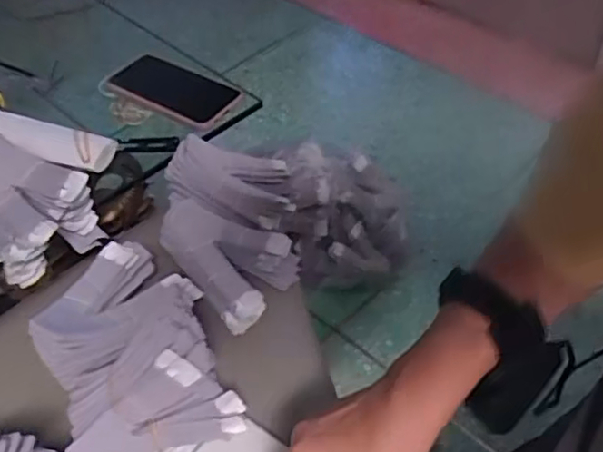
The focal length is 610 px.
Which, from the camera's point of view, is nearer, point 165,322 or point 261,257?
point 165,322

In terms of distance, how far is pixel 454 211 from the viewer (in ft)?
4.12

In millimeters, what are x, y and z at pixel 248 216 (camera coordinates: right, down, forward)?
(-53, -9, 606)

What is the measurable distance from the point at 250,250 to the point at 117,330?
14.9 cm

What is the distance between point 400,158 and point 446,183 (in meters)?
0.12

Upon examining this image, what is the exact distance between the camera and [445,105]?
1572mm

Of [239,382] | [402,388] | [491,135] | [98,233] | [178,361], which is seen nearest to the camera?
[402,388]

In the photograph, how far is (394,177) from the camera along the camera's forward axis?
52.70 inches

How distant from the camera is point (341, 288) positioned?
1078 millimetres

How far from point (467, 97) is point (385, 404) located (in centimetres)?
142.1

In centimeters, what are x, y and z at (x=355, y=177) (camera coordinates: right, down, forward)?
(9.4, -8.4, 105.9)

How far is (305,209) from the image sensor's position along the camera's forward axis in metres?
0.95

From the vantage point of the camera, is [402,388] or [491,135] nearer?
[402,388]

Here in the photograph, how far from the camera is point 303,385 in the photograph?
530 millimetres

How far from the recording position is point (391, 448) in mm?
365

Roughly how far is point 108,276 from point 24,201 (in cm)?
10.1

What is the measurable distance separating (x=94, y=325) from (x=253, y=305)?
135mm

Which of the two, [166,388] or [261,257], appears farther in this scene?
[261,257]

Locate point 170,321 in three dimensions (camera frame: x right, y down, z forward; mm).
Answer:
(-99, 72, 457)

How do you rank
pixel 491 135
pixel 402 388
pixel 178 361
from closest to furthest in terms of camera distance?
pixel 402 388 → pixel 178 361 → pixel 491 135

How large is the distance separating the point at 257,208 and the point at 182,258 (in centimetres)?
8.9

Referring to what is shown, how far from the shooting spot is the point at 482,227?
121.1cm

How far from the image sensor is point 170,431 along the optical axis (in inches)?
18.49
